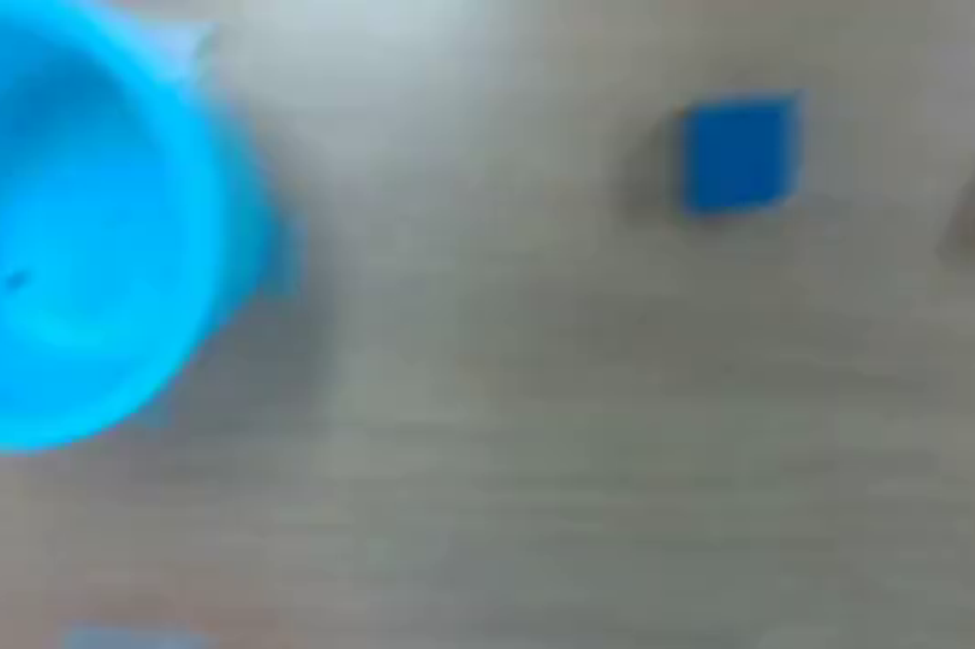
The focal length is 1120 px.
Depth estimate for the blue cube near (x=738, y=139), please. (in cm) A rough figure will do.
29 centimeters.
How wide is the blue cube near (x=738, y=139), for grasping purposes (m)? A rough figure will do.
0.03 meters.
